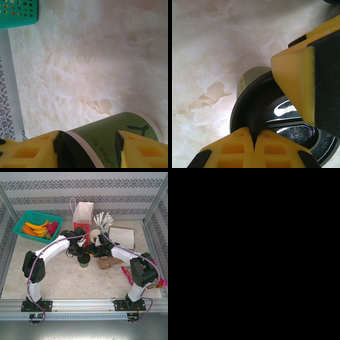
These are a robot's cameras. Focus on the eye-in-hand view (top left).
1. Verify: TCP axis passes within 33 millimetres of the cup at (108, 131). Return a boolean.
True
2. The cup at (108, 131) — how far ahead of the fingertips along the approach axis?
20 millimetres
